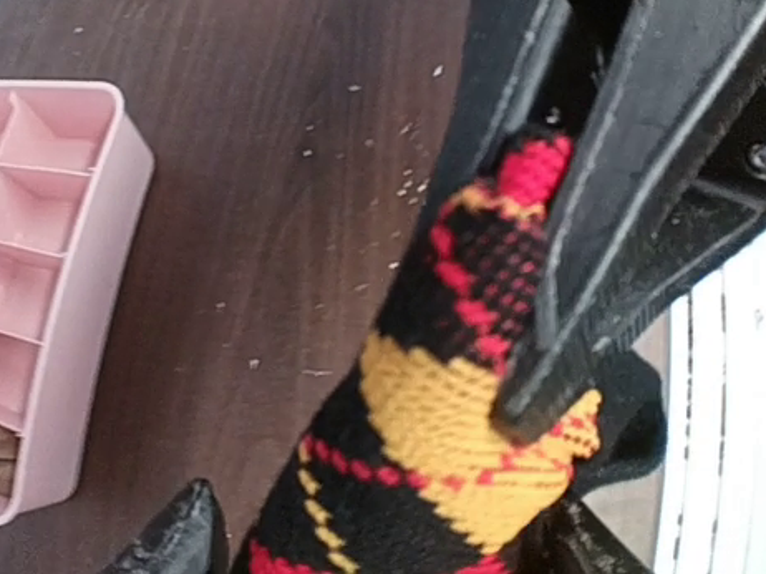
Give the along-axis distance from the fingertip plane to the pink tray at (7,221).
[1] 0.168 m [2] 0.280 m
2
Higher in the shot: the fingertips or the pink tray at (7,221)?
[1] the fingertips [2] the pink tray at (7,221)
2
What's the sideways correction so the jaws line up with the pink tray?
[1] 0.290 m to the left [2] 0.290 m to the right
1
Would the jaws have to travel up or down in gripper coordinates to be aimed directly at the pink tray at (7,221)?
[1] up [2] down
2
